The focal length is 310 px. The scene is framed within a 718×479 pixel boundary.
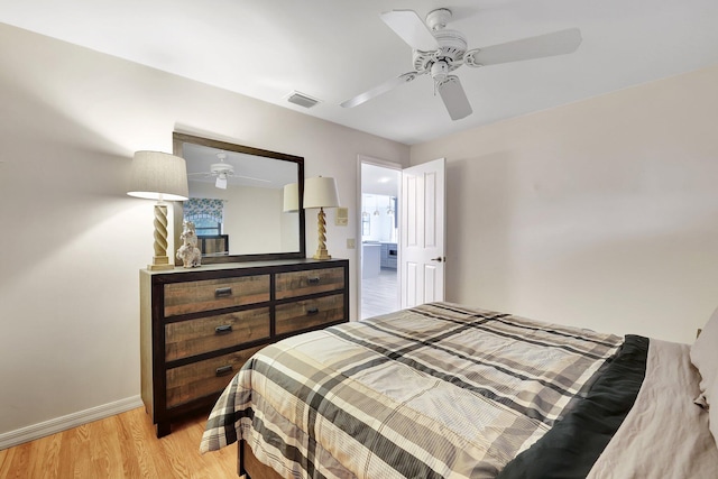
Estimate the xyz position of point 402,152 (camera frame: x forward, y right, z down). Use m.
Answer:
(4.02, 0.56, -1.14)

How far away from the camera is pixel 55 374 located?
1.90 m

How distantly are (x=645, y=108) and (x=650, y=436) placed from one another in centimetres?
280

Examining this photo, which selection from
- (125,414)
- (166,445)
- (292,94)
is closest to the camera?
(166,445)

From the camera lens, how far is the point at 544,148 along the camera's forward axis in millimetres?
2975

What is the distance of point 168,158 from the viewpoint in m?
1.98

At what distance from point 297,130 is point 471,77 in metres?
1.58

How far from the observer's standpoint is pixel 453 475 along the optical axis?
652mm

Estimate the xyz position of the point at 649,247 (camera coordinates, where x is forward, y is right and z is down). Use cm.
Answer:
(243, 228, 6)

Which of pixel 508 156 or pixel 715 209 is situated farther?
pixel 508 156

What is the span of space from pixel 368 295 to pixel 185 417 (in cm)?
404

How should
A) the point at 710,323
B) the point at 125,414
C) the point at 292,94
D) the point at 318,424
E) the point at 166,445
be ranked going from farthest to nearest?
1. the point at 292,94
2. the point at 125,414
3. the point at 166,445
4. the point at 710,323
5. the point at 318,424

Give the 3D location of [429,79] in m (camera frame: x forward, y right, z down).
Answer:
(2.32, 0.53, -1.20)

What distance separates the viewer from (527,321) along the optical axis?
1772 mm

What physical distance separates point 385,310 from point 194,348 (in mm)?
3186

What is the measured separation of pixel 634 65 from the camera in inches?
85.4

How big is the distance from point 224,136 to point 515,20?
2164 mm

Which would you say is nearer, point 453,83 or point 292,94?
point 453,83

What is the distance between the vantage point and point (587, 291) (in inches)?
108

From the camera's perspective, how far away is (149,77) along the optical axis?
219 centimetres

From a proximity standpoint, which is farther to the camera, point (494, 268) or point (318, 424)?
point (494, 268)

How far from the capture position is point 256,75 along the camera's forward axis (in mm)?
2289

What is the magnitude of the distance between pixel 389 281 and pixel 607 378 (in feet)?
21.3
